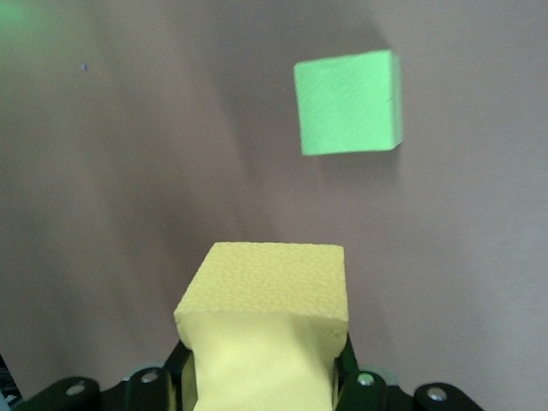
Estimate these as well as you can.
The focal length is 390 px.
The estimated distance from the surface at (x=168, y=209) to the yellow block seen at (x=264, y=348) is 28.3 cm.
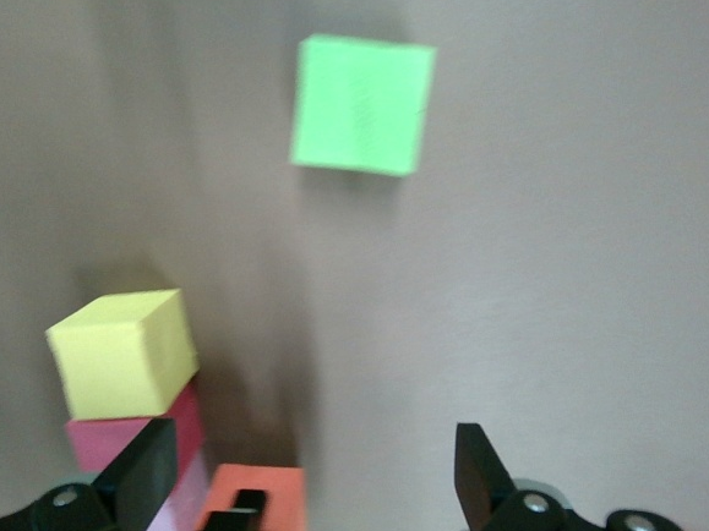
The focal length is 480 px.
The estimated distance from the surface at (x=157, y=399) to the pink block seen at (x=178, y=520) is 9.5 cm.
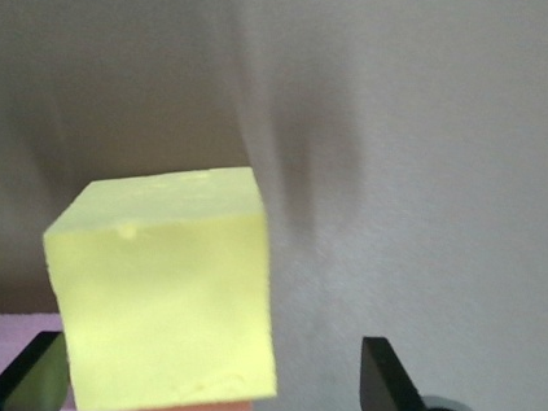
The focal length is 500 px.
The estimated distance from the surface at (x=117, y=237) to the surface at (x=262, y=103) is 8.2 cm.
